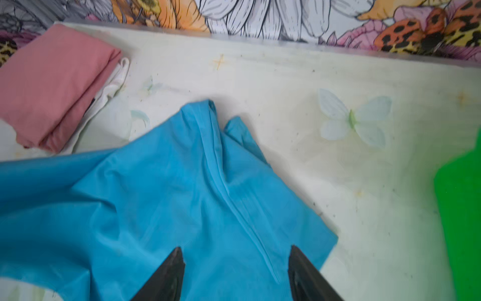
How far back from the lens is the blue cloth at pixel (97, 212)?
A: 38.1 in
B: 19.9 in
C: 10.4 in
Answer: C
Is the blue cloth at pixel (97, 212) on the gripper's right or left side?
A: right
B: left
Answer: B
